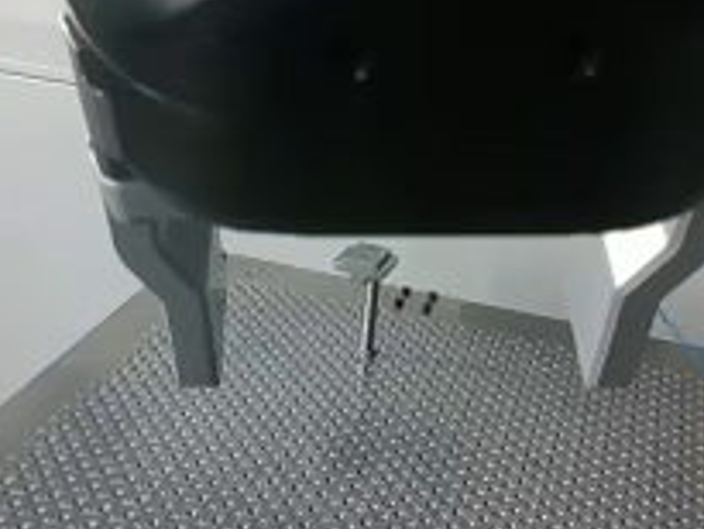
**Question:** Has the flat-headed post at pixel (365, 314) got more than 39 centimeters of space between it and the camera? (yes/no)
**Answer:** yes

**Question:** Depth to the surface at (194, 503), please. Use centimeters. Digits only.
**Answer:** 75.0

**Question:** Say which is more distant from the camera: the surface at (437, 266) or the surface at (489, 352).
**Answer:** surface at (437, 266)

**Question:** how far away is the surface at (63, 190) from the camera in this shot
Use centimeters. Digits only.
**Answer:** 176.4

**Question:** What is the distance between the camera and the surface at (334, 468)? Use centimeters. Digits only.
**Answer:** 80.6

